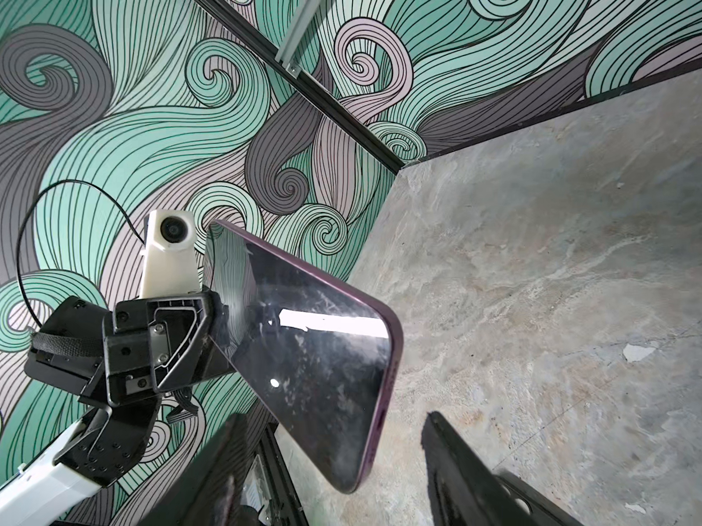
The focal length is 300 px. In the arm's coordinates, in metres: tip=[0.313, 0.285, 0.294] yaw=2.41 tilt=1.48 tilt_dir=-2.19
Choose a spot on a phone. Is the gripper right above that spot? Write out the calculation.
Phone: pixel (309, 338)
Where the gripper would land: (348, 436)
Gap right in the picture ≈ 0.003 m
Gap up in the picture ≈ 0.025 m
Picture right, in the arm's axes = (cos(yaw), sin(yaw)) = (cos(2.41), sin(2.41)) = (-0.744, 0.668)
Picture up, in the arm's axes = (-sin(yaw), cos(yaw)) = (-0.668, -0.744)
Move = gap right × picture right + gap up × picture up = 0.003 × (-0.744, 0.668) + 0.025 × (-0.668, -0.744) = (-0.019, -0.017) m
Target = tip + move = (0.313, 0.285) + (-0.019, -0.017) = (0.294, 0.268) m
Distance to move = √((-0.019)² + (-0.017)²) = 0.025 m
Lined up (within 0.02 m)? 0.025 ≥ 0.02, so no
